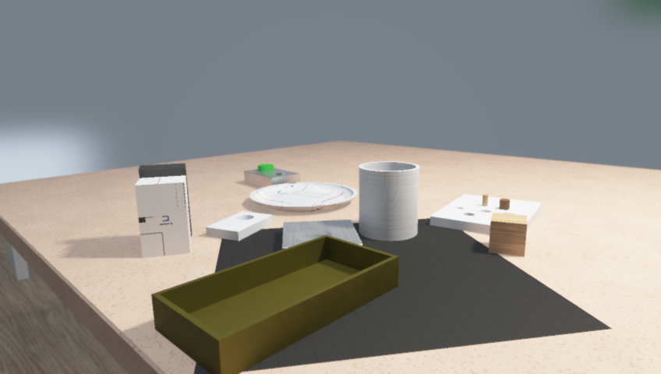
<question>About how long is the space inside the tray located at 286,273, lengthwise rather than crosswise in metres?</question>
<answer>0.160 m</answer>
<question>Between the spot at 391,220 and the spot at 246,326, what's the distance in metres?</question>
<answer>0.246 m</answer>
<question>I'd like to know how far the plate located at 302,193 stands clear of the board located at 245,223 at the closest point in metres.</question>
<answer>0.033 m</answer>
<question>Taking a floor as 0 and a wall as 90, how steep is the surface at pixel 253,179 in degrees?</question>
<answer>90 degrees</answer>
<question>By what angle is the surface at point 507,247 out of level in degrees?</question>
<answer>90 degrees</answer>
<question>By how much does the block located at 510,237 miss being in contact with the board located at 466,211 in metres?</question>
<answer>0.020 m</answer>
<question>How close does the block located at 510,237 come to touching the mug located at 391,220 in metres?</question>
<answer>0.078 m</answer>
